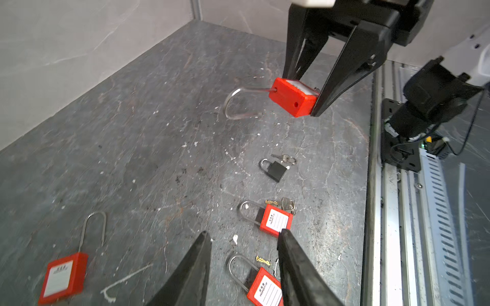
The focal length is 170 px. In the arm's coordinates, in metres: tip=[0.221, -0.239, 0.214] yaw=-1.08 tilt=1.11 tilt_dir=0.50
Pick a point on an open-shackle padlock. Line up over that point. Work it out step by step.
Open-shackle padlock: at (264, 293)
Going straight down, the gripper lands at: (245, 269)
Offset right in the picture: about 0.026 m
Offset up in the picture: about -0.026 m
Picture right, in the arm's axes = (cos(yaw), sin(yaw)) = (cos(-1.08), sin(-1.08)) = (0.471, -0.882)
Picture up, in the arm's axes = (-sin(yaw), cos(yaw)) = (0.882, 0.471)
Move = offset right * picture right + offset up * picture up = 0.026 * (0.471, -0.882) + (-0.026) * (0.882, 0.471) = (-0.011, -0.035) m
Goal = tip + move = (0.221, -0.239) + (-0.011, -0.035) = (0.210, -0.274) m
Distance to move = sqrt((-0.011)^2 + (-0.035)^2) = 0.037 m
Lined up before moving (within 0.02 m)? 0.037 >= 0.02, so no
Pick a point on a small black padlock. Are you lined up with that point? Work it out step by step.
Small black padlock: at (276, 170)
Going straight down, the gripper lands at: (245, 269)
Offset right in the picture: about 0.062 m
Offset up in the picture: about 0.148 m
Picture right, in the arm's axes = (cos(yaw), sin(yaw)) = (cos(-1.08), sin(-1.08)) = (0.471, -0.882)
Picture up, in the arm's axes = (-sin(yaw), cos(yaw)) = (0.882, 0.471)
Move = offset right * picture right + offset up * picture up = 0.062 * (0.471, -0.882) + 0.148 * (0.882, 0.471) = (0.160, 0.015) m
Goal = tip + move = (0.221, -0.239) + (0.160, 0.015) = (0.381, -0.224) m
Distance to move = sqrt(0.160^2 + 0.015^2) = 0.161 m
Lined up (within 0.02 m)? 0.161 >= 0.02, so no
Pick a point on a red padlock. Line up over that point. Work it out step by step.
Red padlock: at (65, 274)
Going straight down, the gripper lands at: (245, 269)
Offset right in the picture: about -0.242 m
Offset up in the picture: about -0.005 m
Picture right, in the arm's axes = (cos(yaw), sin(yaw)) = (cos(-1.08), sin(-1.08)) = (0.471, -0.882)
Picture up, in the arm's axes = (-sin(yaw), cos(yaw)) = (0.882, 0.471)
Move = offset right * picture right + offset up * picture up = -0.242 * (0.471, -0.882) + (-0.005) * (0.882, 0.471) = (-0.118, 0.211) m
Goal = tip + move = (0.221, -0.239) + (-0.118, 0.211) = (0.103, -0.028) m
Distance to move = sqrt((-0.118)^2 + 0.211^2) = 0.242 m
Lined up before moving (within 0.02 m)? 0.242 >= 0.02, so no
